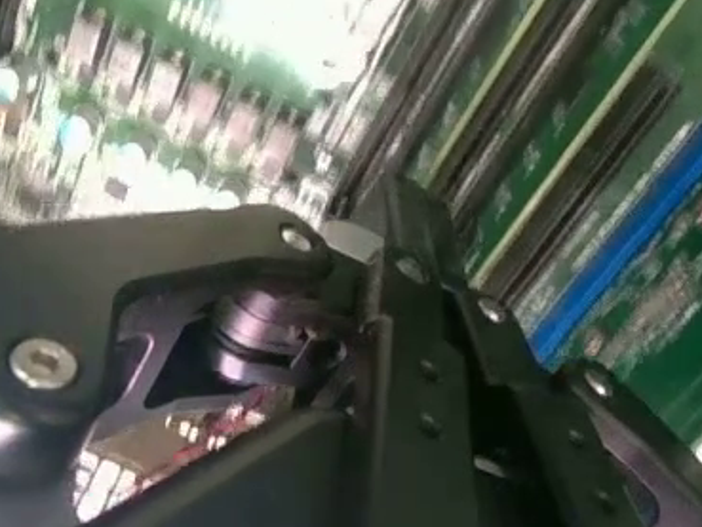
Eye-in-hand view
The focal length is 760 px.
Looking at the point at (6,175) and the point at (459,446), the camera sits closer to the point at (459,446).
Of the point at (685,37) and the point at (40,495), the one with the larger depth is the point at (685,37).
The distance between the lens and the point at (409,394) is 91 mm.
From the lens, the point at (8,381) is about 71 mm away.
The camera's distance to the point at (577,200) comes out to 188 mm.
The direct distance between the point at (8,381) and the point at (409,394) works out to 44 mm.
